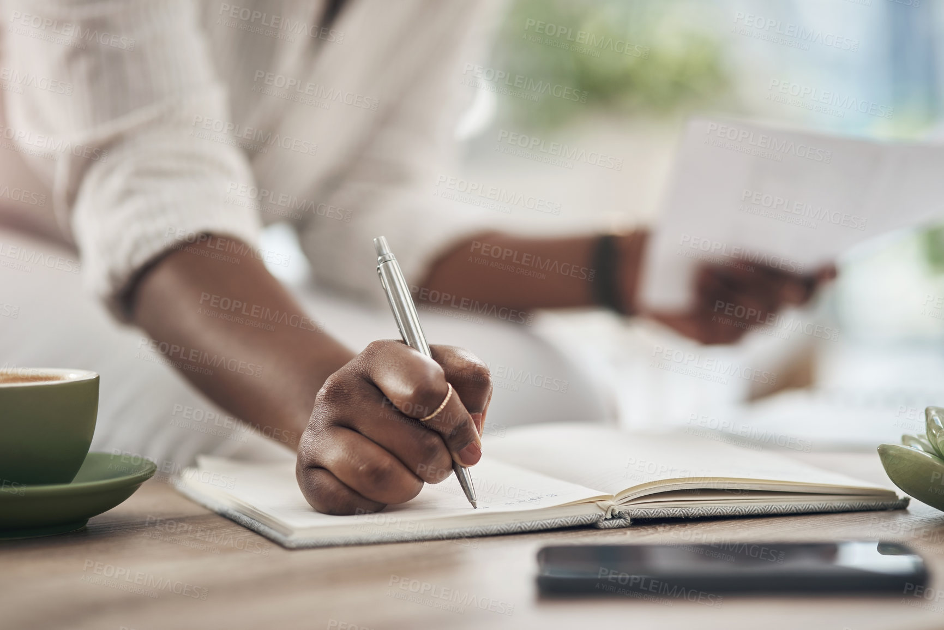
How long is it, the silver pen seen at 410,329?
around 5.0 inches
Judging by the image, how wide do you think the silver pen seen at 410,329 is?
around 0.4 inches
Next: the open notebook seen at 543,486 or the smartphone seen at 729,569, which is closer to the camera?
the smartphone
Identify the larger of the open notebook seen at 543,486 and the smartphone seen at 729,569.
the open notebook
